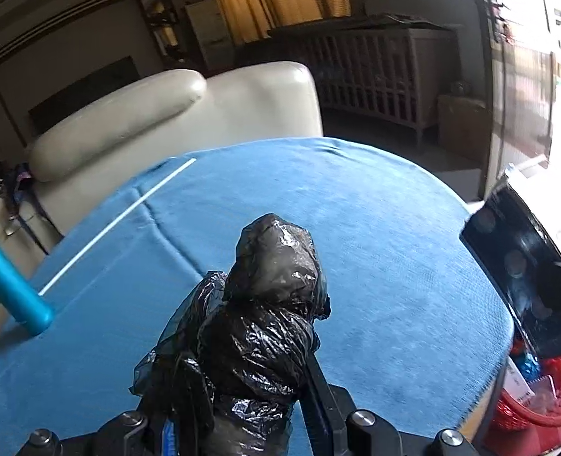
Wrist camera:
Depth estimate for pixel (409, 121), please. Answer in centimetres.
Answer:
About 181.4 cm.
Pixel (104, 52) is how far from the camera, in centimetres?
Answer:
Looks like 338.5 cm.
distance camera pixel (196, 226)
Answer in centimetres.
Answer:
50.5 cm or so.
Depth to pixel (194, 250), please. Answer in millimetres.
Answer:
451 mm, roughly.
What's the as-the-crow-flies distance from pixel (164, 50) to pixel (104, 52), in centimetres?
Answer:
Straight line: 90.5 cm.
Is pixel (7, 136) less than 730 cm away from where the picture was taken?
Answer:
Yes.
